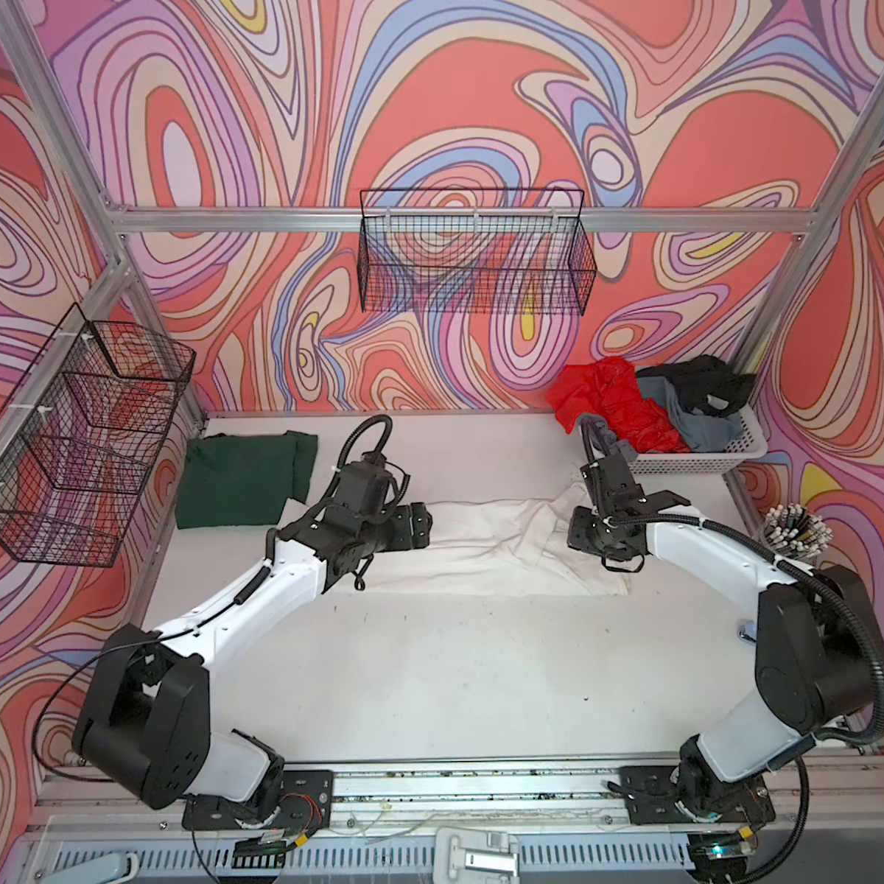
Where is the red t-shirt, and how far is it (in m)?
(609, 390), 1.180 m
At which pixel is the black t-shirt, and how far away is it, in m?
(709, 387), 1.136 m
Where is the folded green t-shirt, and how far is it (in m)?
(217, 486), 1.087 m
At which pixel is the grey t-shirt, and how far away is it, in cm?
(700, 432), 107.6 cm
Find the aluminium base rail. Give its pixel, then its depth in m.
(879, 829), 0.732 m
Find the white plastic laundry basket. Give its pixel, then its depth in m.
(670, 440), 1.094 m
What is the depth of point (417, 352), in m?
1.18
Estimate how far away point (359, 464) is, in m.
0.69
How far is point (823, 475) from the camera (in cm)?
92.6
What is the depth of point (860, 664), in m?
0.47
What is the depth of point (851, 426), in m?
0.87
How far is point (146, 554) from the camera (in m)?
1.06
